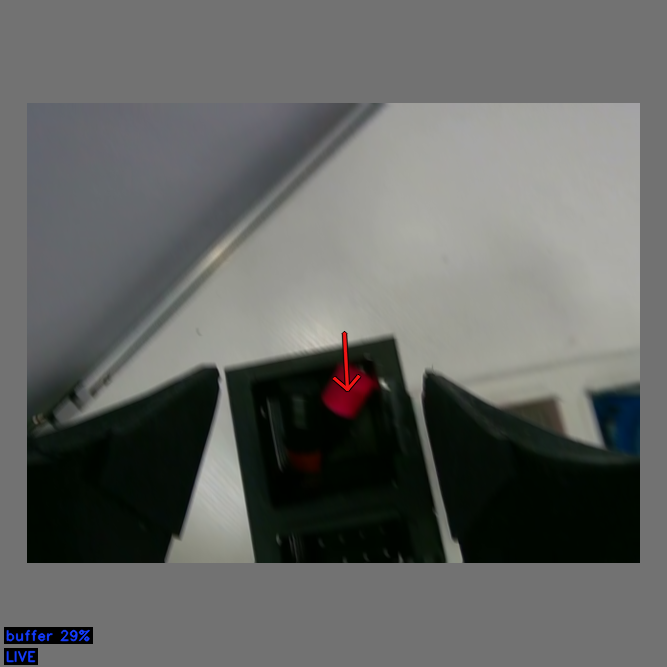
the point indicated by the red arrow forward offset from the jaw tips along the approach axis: 2 inches
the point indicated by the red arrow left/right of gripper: right
